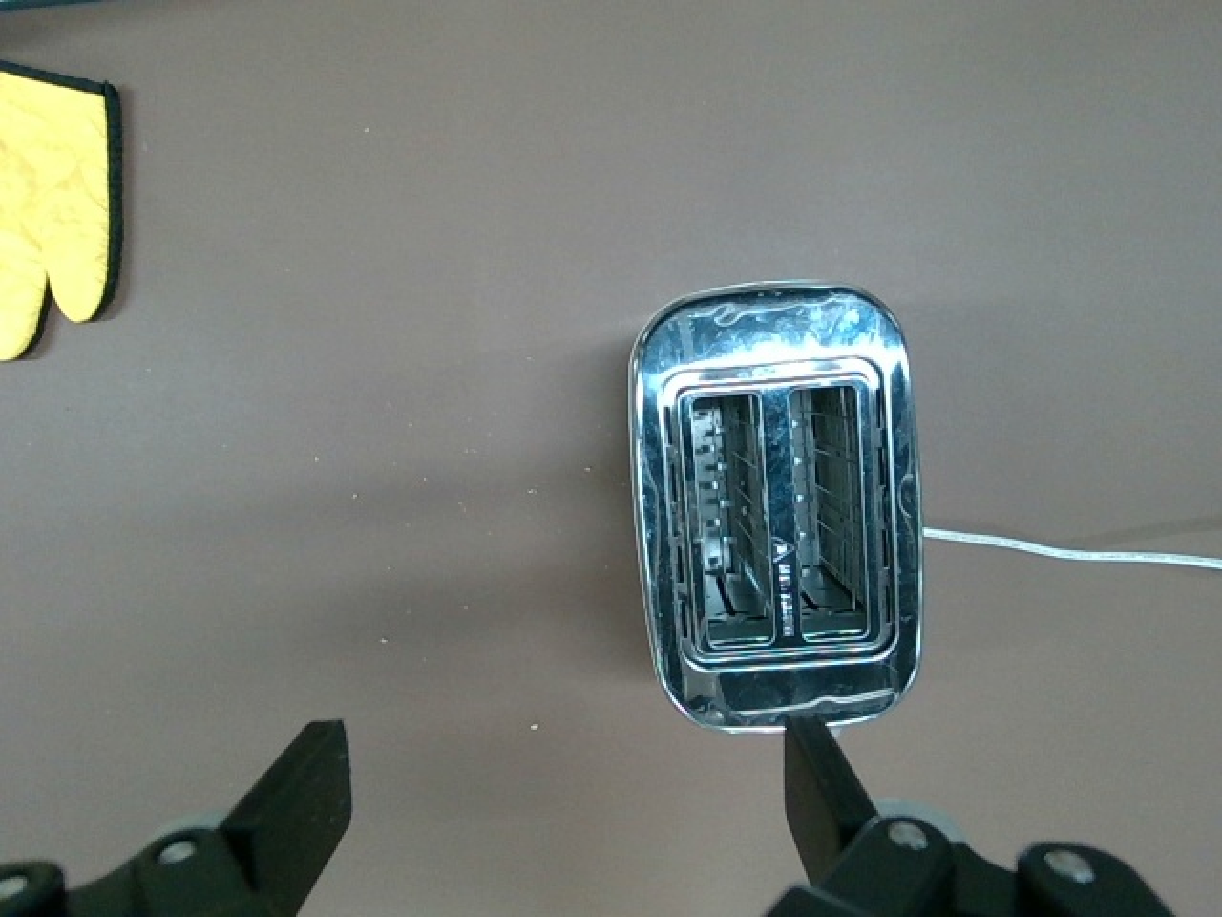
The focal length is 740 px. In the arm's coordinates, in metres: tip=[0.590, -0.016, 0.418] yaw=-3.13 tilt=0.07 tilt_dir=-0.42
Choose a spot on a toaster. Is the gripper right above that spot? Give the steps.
Toaster: at (778, 509)
Going straight down, the gripper lands at: (630, 490)
Gap right in the image ≈ 0.086 m
Gap up in the image ≈ 0.012 m (measured parallel to the ground, though from here the point appears below the landing spot)
Image right, in the arm's axes = (cos(yaw), sin(yaw)) = (cos(-3.13), sin(-3.13)) = (-1.000, -0.012)
Image up, in the arm's axes = (-sin(yaw), cos(yaw)) = (0.012, -1.000)
Move = gap right × image right + gap up × image up = 0.086 × (-1.000, -0.012) + 0.012 × (0.012, -1.000) = (-0.086, -0.013) m
Target = tip + move = (0.590, -0.016) + (-0.086, -0.013) = (0.504, -0.029) m
Length of the move = √((-0.086)² + (-0.013)²) = 0.087 m
Lined up (within 0.02 m)? 0.087 ≥ 0.02, so no
